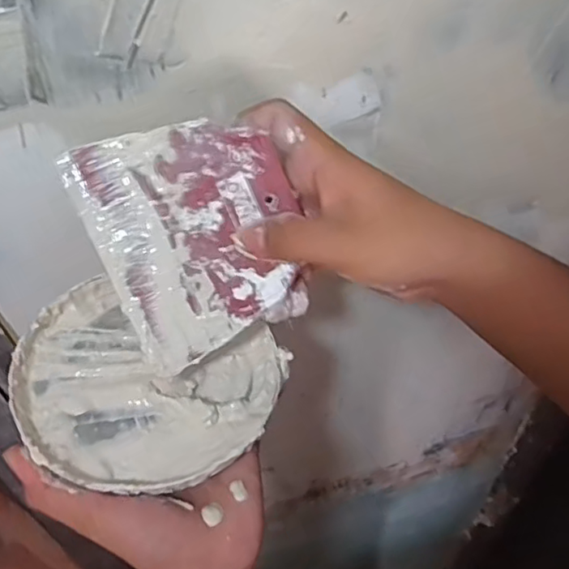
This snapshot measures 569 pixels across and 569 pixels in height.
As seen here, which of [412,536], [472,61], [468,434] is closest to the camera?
[472,61]

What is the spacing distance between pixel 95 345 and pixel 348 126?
0.225 metres

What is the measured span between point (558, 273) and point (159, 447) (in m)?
0.237

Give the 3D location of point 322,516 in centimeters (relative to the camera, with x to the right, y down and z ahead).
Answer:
(5.9, 36.9, 91.5)

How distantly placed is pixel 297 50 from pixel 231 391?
209 millimetres

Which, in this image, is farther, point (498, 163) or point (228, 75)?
point (498, 163)

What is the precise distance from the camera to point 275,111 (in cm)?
31.0

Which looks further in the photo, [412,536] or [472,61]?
[412,536]

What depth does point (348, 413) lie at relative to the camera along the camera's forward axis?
0.706 meters

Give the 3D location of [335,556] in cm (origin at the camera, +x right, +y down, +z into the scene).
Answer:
(9.7, 52.1, 110.0)

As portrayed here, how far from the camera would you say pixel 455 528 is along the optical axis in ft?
3.785

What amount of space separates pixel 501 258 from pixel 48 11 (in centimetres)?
26.8

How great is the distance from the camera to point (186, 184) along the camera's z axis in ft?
1.003

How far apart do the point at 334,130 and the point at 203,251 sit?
5.97 inches

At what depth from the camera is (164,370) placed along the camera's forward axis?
1.037 ft

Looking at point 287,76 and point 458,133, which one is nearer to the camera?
point 287,76

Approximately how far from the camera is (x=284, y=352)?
0.356 metres

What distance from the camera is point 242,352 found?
36.6 cm

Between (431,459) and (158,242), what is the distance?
2.375 ft

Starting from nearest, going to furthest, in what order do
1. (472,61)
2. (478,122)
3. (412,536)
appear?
(472,61), (478,122), (412,536)

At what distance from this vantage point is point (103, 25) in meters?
0.319

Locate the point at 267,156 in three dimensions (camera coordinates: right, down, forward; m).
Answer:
(-0.009, -0.066, 0.308)

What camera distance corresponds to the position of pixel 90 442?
0.320 m
